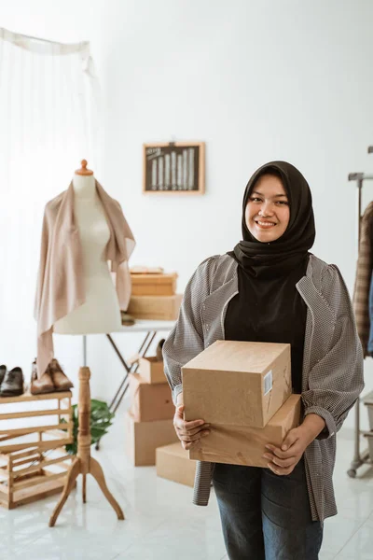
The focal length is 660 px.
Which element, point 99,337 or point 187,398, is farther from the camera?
point 99,337

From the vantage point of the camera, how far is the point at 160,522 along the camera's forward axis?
2.93m

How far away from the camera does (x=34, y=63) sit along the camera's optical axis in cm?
432

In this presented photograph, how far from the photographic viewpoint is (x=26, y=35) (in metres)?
4.24

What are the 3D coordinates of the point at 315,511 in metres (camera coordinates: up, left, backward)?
(-0.54, -0.30, -1.54)

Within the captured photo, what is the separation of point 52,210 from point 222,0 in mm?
2342

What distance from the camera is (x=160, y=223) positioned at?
479cm

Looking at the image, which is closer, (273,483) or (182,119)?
(273,483)

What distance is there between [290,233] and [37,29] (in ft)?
12.0

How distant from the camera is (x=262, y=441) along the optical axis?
144 centimetres

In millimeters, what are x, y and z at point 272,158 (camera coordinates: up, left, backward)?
(817, -579, -4418)

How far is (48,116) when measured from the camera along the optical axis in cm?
443

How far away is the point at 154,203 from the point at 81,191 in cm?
181

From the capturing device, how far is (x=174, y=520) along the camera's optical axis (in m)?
2.96

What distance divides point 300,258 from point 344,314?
0.17m

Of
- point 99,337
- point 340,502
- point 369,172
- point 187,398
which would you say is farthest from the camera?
point 99,337

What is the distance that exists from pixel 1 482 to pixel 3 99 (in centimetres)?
237

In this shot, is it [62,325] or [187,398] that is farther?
[62,325]

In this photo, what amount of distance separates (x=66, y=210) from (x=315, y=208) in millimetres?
1943

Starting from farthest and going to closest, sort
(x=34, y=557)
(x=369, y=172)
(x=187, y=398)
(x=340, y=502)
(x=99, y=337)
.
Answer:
(x=99, y=337), (x=369, y=172), (x=340, y=502), (x=34, y=557), (x=187, y=398)

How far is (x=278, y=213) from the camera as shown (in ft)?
5.37

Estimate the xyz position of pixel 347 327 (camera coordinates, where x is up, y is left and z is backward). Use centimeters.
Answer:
(-11, -39, -158)

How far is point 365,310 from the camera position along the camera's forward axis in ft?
10.8
